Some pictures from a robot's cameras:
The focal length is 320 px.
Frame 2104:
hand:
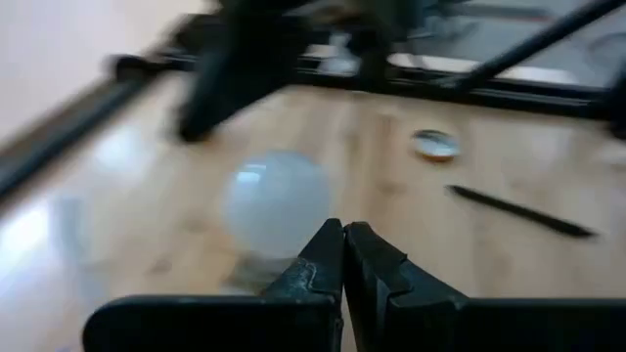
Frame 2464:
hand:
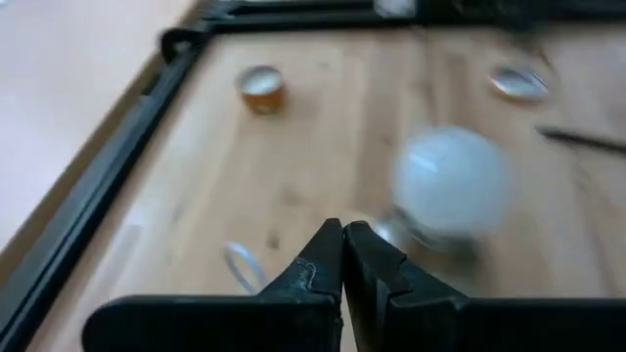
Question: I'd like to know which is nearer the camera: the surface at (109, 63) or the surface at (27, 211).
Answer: The surface at (27, 211).

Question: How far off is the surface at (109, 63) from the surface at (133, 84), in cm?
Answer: Around 11.0 cm.

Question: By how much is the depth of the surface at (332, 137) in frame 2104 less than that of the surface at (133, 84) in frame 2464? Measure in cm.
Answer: 12.0 cm.

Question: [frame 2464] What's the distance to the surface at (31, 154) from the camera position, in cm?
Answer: Around 47.3 cm.

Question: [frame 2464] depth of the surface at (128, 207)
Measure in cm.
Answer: Around 36.1 cm.

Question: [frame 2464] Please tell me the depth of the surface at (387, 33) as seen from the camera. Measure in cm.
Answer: Around 48.2 cm.

